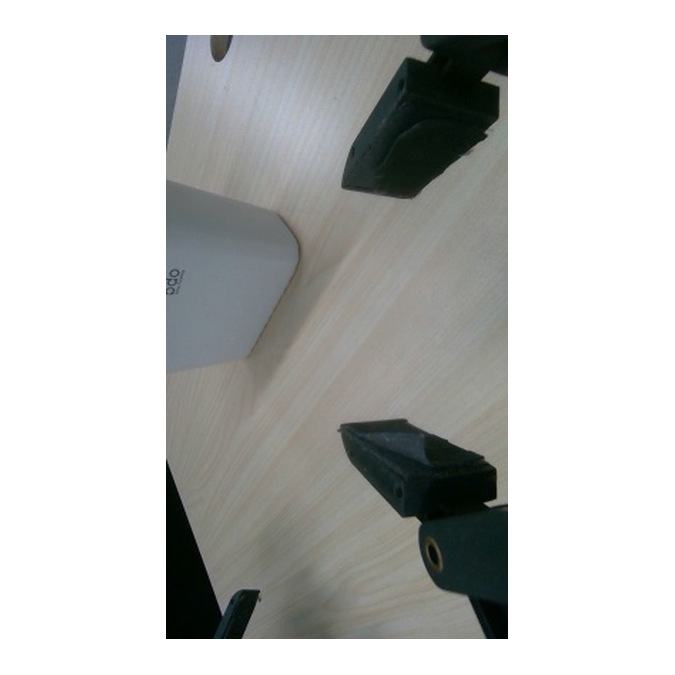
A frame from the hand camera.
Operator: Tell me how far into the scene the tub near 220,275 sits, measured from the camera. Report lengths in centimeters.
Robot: 20.6
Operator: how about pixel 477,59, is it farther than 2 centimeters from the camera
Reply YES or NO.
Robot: YES
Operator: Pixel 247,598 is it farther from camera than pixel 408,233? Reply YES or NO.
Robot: YES
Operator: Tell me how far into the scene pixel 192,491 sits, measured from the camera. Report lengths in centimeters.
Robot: 44.0
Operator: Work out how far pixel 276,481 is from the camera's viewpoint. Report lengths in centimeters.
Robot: 29.8
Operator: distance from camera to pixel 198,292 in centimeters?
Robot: 20.5
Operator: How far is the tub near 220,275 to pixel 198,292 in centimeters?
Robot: 1.9
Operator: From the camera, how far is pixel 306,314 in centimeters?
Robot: 25.2
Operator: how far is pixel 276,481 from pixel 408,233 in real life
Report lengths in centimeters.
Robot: 25.2
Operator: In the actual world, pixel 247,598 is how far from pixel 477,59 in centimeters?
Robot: 35.4
